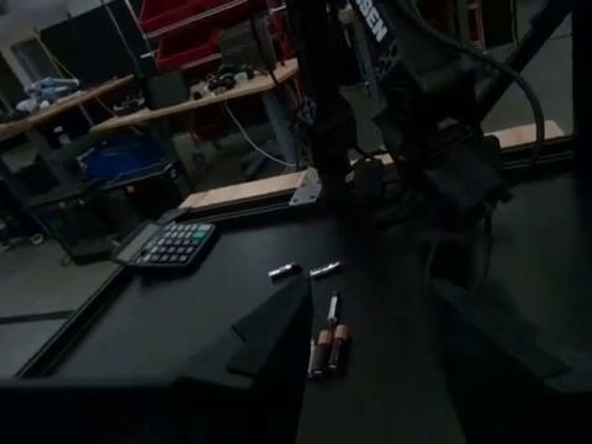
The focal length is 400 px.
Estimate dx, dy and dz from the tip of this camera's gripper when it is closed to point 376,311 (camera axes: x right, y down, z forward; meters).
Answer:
(0.070, 0.078, 0.325)

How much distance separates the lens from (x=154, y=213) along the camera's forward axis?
259.7 centimetres

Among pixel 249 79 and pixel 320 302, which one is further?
pixel 249 79

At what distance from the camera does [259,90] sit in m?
2.47

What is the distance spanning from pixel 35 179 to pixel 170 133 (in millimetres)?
1171

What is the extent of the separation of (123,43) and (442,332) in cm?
444.0

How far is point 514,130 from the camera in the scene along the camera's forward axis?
0.67m

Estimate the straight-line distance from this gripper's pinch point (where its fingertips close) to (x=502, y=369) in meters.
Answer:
0.05

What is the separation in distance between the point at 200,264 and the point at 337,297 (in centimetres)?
28.4

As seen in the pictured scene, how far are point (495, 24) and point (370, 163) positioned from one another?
3.87 metres

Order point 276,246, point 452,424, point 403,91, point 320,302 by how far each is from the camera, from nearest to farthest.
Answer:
1. point 452,424
2. point 403,91
3. point 320,302
4. point 276,246

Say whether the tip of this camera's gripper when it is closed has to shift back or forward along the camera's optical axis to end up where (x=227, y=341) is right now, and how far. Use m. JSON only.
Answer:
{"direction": "back", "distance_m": 0.038}

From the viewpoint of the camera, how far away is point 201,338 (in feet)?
1.65

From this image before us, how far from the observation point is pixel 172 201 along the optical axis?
2552mm

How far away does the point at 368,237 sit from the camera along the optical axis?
1.828 feet

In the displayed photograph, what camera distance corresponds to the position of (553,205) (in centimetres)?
47.5

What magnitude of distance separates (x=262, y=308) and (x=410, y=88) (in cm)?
31.2

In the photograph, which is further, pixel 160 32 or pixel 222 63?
pixel 160 32

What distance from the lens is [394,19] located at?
351mm

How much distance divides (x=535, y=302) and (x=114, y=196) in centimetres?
265.8

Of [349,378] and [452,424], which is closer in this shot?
[452,424]

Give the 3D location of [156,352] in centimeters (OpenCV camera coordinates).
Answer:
(-17.5, 16.3, 51.4)

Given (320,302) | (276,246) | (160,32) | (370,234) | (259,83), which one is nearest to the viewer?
(320,302)

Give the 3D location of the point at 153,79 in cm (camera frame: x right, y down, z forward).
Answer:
(-99.8, -100.4, 290.7)

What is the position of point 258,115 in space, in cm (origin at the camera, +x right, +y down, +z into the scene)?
(-26.9, -77.7, 295.3)

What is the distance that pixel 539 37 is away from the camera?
453 mm

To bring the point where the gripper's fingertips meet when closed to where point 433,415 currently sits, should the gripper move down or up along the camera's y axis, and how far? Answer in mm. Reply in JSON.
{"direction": "down", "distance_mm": 137}
